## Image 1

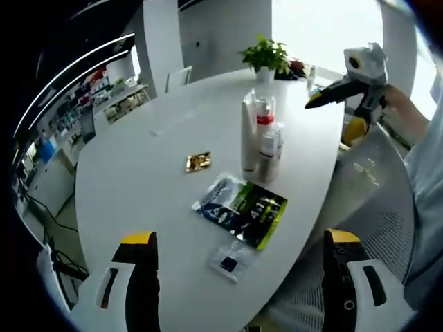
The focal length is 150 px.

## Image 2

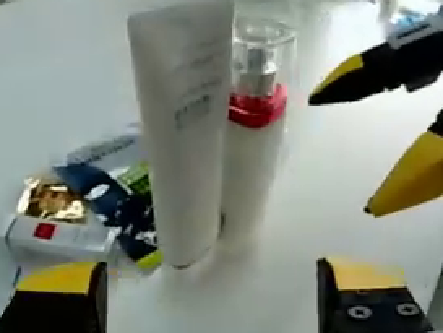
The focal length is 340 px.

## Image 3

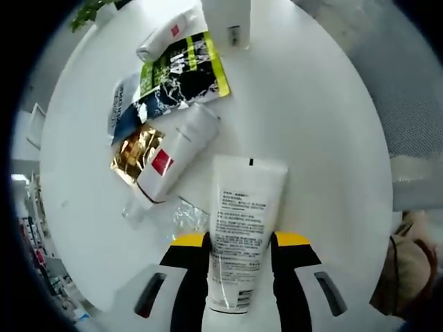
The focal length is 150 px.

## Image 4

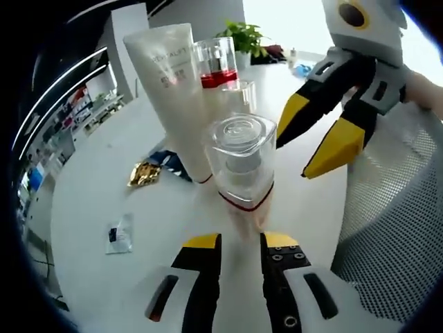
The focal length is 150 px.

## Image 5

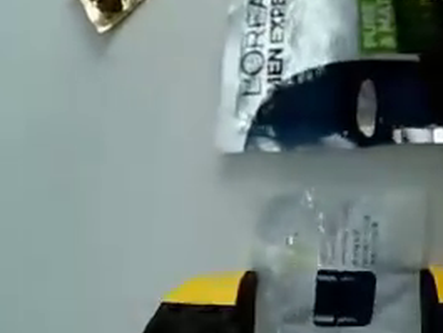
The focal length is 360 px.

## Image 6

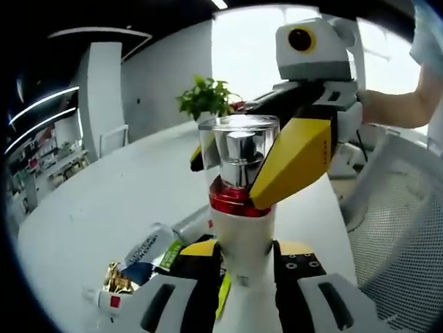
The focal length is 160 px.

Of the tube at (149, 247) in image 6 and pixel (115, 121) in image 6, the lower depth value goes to the tube at (149, 247) in image 6.
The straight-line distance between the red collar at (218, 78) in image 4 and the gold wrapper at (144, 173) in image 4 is 20.2 cm.
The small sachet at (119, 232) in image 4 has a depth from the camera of 15.2 cm.
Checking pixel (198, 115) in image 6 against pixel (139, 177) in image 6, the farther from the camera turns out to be pixel (198, 115) in image 6.
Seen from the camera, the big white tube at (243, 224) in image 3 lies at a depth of 10.5 cm.
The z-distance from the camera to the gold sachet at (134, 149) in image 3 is 12.5 cm.
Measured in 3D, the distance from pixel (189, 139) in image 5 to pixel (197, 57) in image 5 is 4.1 cm.
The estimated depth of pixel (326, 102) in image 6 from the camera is 7.3 cm.
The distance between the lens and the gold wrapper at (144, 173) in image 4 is 22.3 cm.
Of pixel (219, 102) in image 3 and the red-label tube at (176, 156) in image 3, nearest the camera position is the red-label tube at (176, 156) in image 3.
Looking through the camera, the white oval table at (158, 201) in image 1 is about 29.4 cm away.
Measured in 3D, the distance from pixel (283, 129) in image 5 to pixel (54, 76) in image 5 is 15.3 cm.
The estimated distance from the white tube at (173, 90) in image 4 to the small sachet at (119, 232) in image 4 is 20.5 cm.
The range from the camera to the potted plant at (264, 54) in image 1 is 76.4 cm.
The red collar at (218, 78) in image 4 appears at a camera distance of 11.5 cm.
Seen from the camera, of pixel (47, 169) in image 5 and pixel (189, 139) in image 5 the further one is pixel (47, 169) in image 5.
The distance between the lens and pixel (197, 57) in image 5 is 17.1 cm.
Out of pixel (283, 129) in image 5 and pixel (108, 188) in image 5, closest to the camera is pixel (283, 129) in image 5.
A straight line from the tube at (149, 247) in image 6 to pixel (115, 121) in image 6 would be 272.8 cm long.
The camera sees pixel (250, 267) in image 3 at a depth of 10.0 cm.
